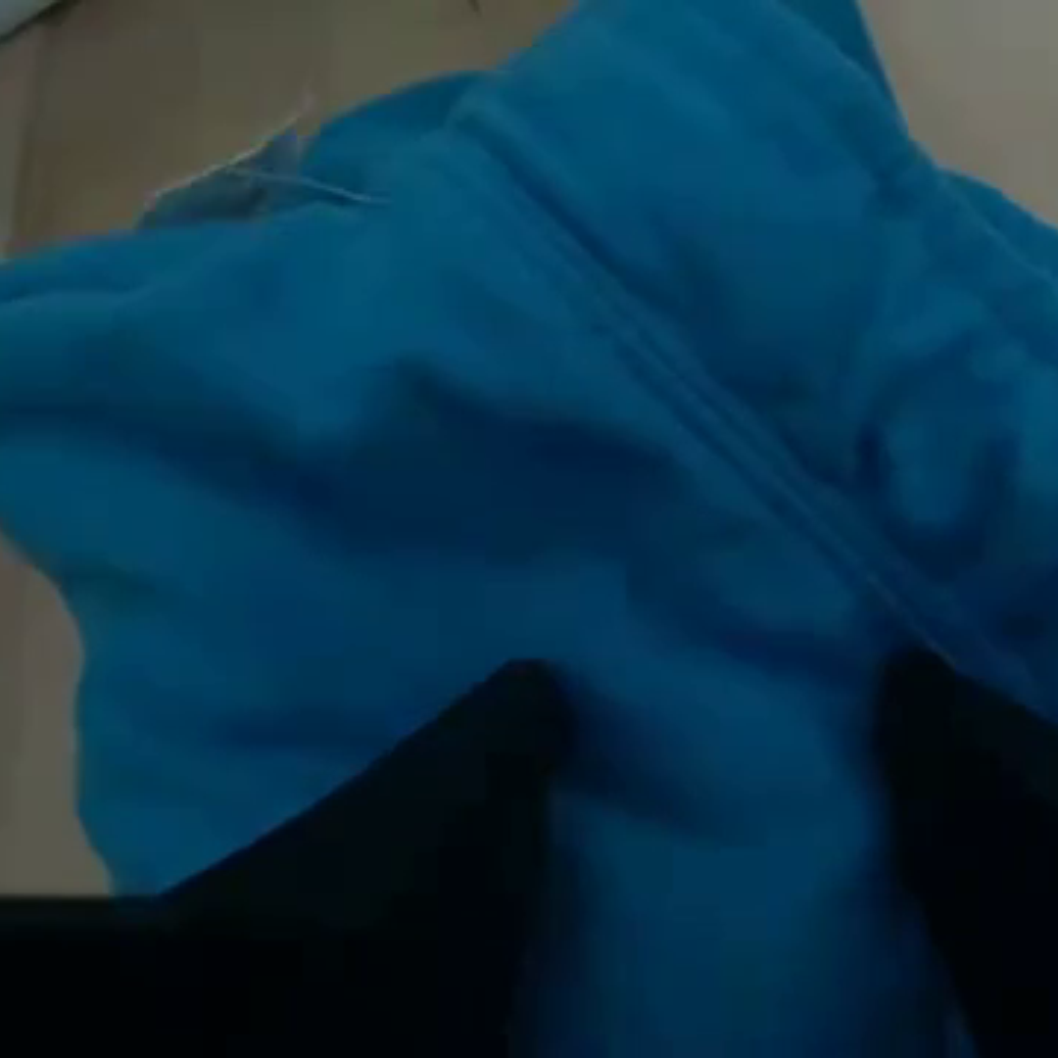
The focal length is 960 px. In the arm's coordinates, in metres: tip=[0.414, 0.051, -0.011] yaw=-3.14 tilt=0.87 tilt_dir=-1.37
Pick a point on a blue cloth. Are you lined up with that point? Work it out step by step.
Blue cloth: pixel (674, 407)
Where the gripper would land if lowered vertically: (724, 697)
Gap right in the picture ≈ -0.001 m
Gap up in the picture ≈ 0.028 m
Picture right, in the arm's axes = (cos(yaw), sin(yaw)) = (cos(-3.14), sin(-3.14)) = (-1.000, -0.002)
Picture up, in the arm's axes = (-sin(yaw), cos(yaw)) = (0.002, -1.000)
Move = gap right * picture right + gap up * picture up = -0.001 * (-1.000, -0.002) + 0.028 * (0.002, -1.000) = (0.001, -0.028) m
Goal = tip + move = (0.414, 0.051) + (0.001, -0.028) = (0.415, 0.023) m
Length of the move = sqrt(0.001^2 + (-0.028)^2) = 0.028 m
Lined up (within 0.02 m)? 0.028 >= 0.02, so no
